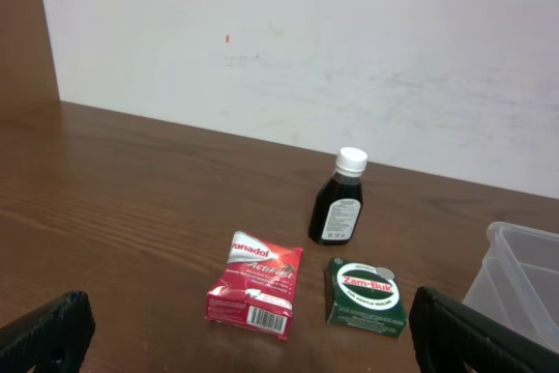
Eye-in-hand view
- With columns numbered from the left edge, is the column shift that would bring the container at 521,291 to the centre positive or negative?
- Negative
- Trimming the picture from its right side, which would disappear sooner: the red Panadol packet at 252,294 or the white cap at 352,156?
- The white cap
